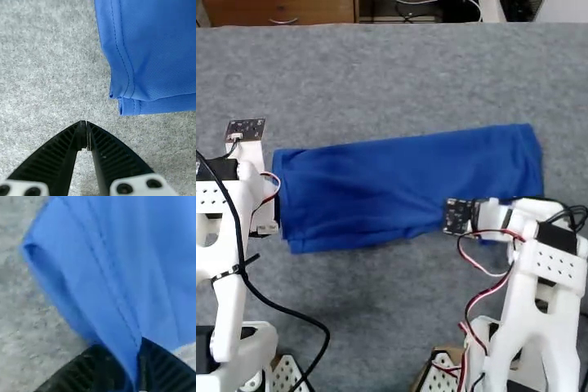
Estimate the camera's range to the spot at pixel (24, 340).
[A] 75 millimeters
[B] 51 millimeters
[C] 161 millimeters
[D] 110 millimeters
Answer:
[C] 161 millimeters
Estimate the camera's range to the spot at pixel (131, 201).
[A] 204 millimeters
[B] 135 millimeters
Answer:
[B] 135 millimeters
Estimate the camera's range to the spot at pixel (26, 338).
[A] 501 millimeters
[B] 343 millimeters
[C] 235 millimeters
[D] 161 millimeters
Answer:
[D] 161 millimeters
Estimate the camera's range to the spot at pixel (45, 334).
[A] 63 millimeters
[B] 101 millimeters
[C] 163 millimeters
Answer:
[C] 163 millimeters
